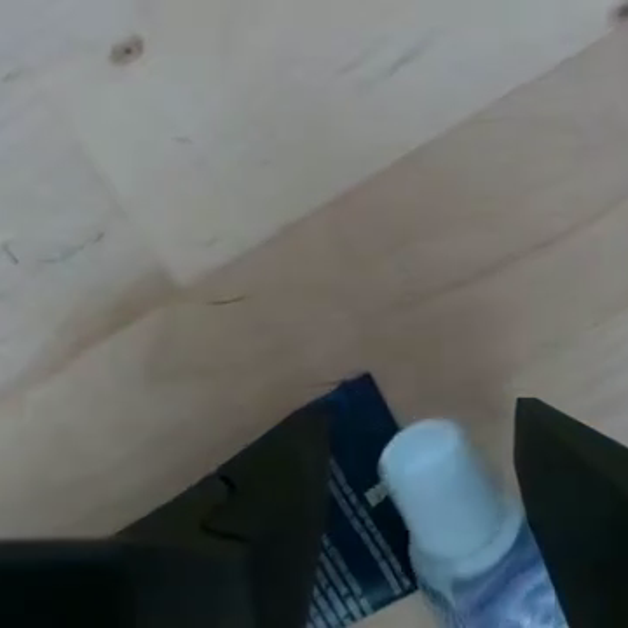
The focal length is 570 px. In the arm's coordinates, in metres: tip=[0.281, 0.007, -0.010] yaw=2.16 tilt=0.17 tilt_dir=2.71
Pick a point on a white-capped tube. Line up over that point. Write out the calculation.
White-capped tube: at (438, 506)
Going straight down, the gripper lands at: (416, 418)
Error right in the image ≈ 0.001 m
Error up in the image ≈ -0.010 m
Image right, in the arm's axes = (cos(yaw), sin(yaw)) = (cos(2.16), sin(2.16)) = (-0.556, 0.831)
Image up, in the arm's axes = (-sin(yaw), cos(yaw)) = (-0.831, -0.556)
Move = error right · image right + error up · image up = 0.001 · (-0.556, 0.831) + (-0.010) · (-0.831, -0.556) = (0.008, 0.006) m
Goal = tip + move = (0.281, 0.007) + (0.008, 0.006) = (0.289, 0.013) m
Distance to move = √(0.008² + 0.006²) = 0.010 m
Already lined up (within 0.02 m)? 0.010 < 0.02, so yes
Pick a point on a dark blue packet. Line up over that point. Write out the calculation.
Dark blue packet: at (351, 498)
Going straight down, the gripper lands at: (416, 418)
Error right in the image ≈ -0.014 m
Error up in the image ≈ -0.011 m
Image right, in the arm's axes = (cos(yaw), sin(yaw)) = (cos(2.16), sin(2.16)) = (-0.556, 0.831)
Image up, in the arm's axes = (-sin(yaw), cos(yaw)) = (-0.831, -0.556)
Move = error right · image right + error up · image up = -0.014 · (-0.556, 0.831) + (-0.011) · (-0.831, -0.556) = (0.017, -0.006) m
Goal = tip + move = (0.281, 0.007) + (0.017, -0.006) = (0.298, 0.001) m
Distance to move = √(0.017² + (-0.006)²) = 0.018 m
Already lined up (within 0.02 m)? 0.018 < 0.02, so yes
